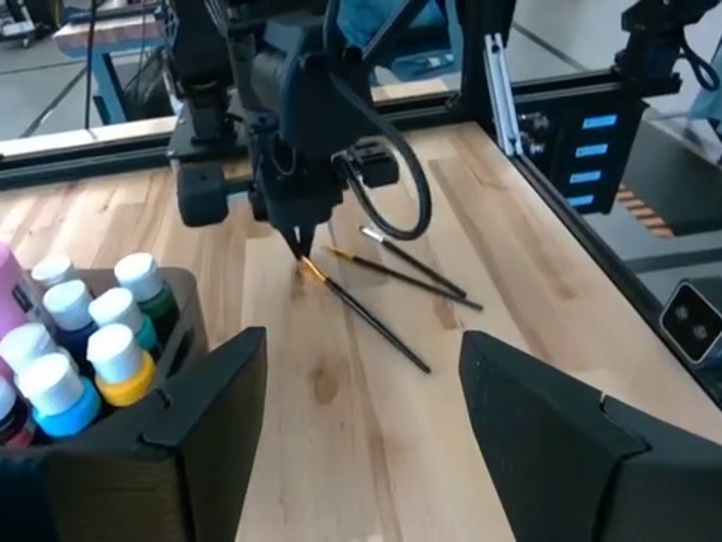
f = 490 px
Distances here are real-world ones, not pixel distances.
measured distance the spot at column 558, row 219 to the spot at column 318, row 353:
11 inches
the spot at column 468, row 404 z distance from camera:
4 inches
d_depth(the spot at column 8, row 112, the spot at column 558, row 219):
110 inches
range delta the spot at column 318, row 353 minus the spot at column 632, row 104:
-12 inches
